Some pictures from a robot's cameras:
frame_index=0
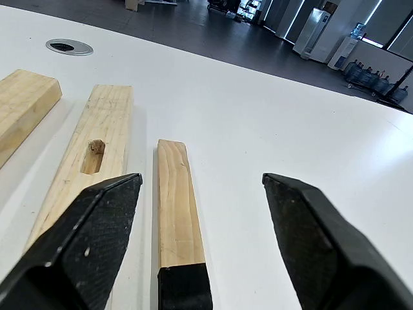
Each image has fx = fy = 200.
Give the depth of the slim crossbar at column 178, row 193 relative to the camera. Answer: 139 millimeters
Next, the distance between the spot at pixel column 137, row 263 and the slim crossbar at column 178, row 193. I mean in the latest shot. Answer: 50 millimeters
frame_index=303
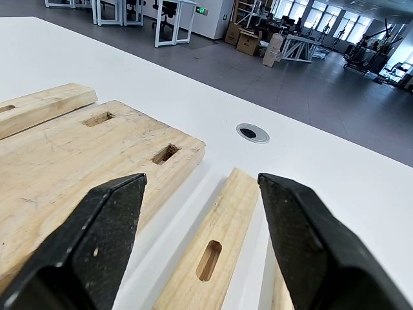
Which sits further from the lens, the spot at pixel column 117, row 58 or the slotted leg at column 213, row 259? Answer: the spot at pixel column 117, row 58
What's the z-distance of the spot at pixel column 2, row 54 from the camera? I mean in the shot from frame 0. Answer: 219 millimeters
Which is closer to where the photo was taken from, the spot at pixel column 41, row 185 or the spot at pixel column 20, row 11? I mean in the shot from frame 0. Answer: the spot at pixel column 41, row 185
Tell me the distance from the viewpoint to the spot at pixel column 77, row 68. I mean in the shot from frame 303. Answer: 361 millimeters
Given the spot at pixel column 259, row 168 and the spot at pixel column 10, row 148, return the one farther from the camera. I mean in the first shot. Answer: the spot at pixel column 259, row 168
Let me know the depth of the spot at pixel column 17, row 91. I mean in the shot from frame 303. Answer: 267 millimeters
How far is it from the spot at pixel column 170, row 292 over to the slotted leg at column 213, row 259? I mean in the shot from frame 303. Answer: 37 millimeters
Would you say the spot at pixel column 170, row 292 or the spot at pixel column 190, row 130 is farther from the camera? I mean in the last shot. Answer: the spot at pixel column 190, row 130
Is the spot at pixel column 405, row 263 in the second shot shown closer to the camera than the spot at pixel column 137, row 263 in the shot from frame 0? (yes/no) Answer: no
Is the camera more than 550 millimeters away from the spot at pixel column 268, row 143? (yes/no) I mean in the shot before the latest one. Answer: no
